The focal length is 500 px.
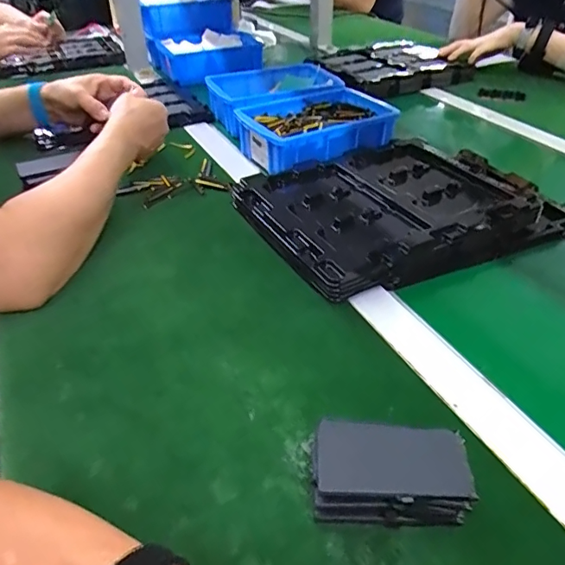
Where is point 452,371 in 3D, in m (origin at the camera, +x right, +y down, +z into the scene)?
(0.135, 0.071, 0.398)

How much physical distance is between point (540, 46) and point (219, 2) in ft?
1.99

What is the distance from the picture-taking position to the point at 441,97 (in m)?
0.89

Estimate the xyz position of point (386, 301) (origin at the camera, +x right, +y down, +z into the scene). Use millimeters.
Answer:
(97, 18, 465)

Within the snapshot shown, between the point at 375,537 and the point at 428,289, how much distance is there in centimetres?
28.5

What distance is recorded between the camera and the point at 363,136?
66.1cm

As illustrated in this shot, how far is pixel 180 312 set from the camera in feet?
1.45

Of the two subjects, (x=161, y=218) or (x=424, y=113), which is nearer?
(x=161, y=218)

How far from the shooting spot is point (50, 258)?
0.45 meters

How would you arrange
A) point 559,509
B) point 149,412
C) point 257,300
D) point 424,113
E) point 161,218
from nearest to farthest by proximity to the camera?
point 559,509, point 149,412, point 257,300, point 161,218, point 424,113

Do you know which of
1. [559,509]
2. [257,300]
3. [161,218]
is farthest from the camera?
[161,218]

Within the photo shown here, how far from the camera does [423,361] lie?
40.7cm

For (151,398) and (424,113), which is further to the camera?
(424,113)

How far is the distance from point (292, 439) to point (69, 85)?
21.98 inches

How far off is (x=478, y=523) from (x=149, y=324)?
28.4cm

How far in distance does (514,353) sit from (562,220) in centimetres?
15.9

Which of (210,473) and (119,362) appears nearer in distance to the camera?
(210,473)

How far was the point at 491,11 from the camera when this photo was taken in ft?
3.68

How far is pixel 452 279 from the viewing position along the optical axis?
513 millimetres

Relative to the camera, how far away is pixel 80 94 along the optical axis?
65.6 centimetres

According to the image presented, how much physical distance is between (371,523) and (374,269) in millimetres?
222

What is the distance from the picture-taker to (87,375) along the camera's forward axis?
0.39 m

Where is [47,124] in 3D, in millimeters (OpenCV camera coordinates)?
(-336, -226, 715)
